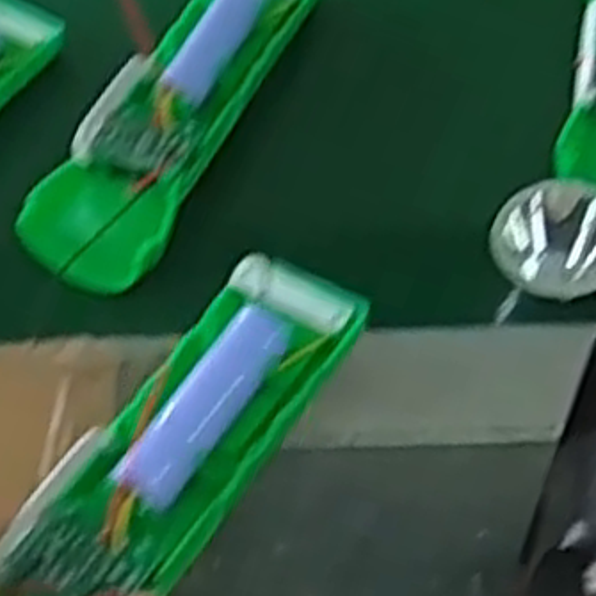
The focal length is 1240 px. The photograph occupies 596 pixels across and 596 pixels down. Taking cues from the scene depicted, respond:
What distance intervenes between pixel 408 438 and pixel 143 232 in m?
0.111

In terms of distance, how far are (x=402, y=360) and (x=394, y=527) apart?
6.0cm

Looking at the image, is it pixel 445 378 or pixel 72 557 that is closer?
pixel 72 557

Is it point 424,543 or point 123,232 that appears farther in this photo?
point 123,232

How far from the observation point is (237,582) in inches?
14.69

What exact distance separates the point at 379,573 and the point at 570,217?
0.130m

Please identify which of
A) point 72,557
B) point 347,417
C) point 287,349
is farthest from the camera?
point 347,417

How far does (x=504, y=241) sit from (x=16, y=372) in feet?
0.546

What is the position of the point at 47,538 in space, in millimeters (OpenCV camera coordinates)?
(-65, 63, 319)

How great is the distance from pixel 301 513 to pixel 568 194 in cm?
13.2

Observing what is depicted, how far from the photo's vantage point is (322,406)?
0.405m

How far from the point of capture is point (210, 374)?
340 mm

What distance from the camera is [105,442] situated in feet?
1.101

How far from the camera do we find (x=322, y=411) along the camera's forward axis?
0.404m

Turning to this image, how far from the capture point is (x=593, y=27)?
44.5cm

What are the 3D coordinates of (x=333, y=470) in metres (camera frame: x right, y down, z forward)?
(0.011, 0.054, 0.386)

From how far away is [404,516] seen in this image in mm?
378

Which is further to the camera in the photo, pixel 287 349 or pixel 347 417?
pixel 347 417

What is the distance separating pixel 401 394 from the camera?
1.330 ft

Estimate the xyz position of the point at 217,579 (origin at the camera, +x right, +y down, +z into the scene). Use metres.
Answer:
(-0.024, 0.086, 0.374)

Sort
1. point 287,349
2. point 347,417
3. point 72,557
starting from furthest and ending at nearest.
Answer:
point 347,417 > point 287,349 > point 72,557

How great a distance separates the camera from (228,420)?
339 millimetres

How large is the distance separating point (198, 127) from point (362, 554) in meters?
0.163
